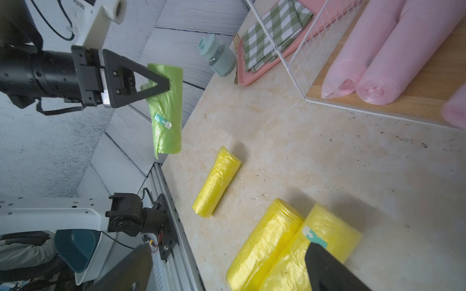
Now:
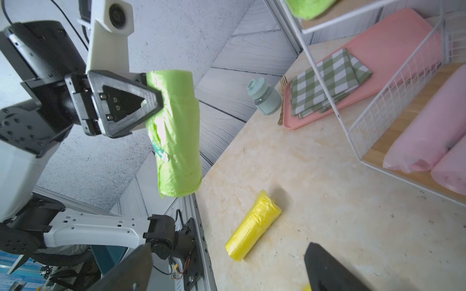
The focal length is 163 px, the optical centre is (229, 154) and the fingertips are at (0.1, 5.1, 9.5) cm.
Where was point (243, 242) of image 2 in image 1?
[208, 198]
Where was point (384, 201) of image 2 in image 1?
[324, 129]
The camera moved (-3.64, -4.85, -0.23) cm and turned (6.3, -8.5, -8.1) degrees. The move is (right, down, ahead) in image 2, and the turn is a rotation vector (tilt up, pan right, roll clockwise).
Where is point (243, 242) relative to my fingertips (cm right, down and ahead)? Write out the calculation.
Match in image 1: (208, 198)
Lens distortion: small, but non-square pixels can throw off triangulation
Estimated depth ≈ 33.2 cm
Right of the camera ≈ 2.7 cm
Down from the camera ≈ 16.7 cm
Offset = (right, down, depth) − fingertips = (2.7, 16.7, 33.2) − (0.1, 5.1, 9.5) = (2.6, 11.6, 23.7) cm
If I closed now, would that point be between the fingertips? no
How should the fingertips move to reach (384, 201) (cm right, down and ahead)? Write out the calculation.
Match in image 1: (324, 129)
Lens distortion: small, but non-square pixels can throw off triangulation
Estimated depth ≈ 23.7 cm
Right of the camera ≈ 22.5 cm
Down from the camera ≈ 6.3 cm
Offset = (right, down, depth) − fingertips = (22.5, 6.3, 23.7) − (0.1, 5.1, 9.5) = (22.4, 1.2, 14.2) cm
If I closed now, would that point be between the fingertips? no
